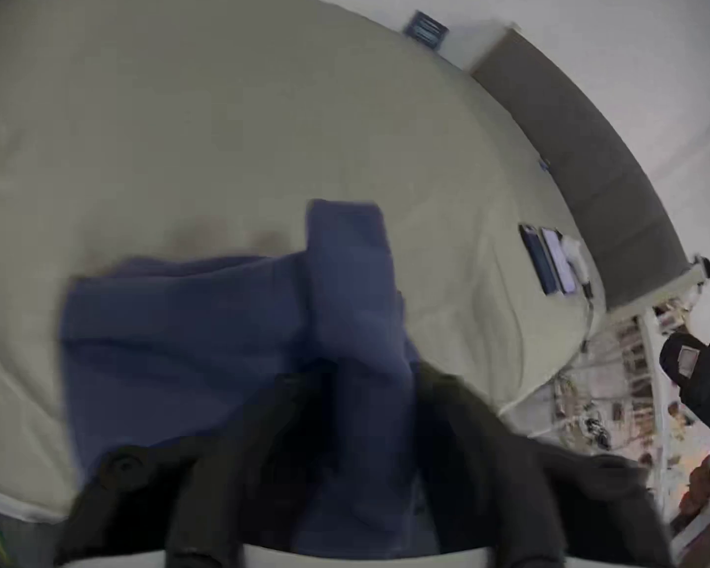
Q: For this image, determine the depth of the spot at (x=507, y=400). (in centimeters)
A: 31.2 centimetres
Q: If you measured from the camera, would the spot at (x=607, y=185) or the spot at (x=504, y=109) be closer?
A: The spot at (x=607, y=185)
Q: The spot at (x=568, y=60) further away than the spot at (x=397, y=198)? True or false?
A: True
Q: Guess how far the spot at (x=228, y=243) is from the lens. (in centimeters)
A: 20.8 centimetres
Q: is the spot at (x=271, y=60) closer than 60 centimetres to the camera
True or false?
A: True
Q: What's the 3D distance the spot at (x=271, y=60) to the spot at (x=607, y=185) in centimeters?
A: 88.5 centimetres
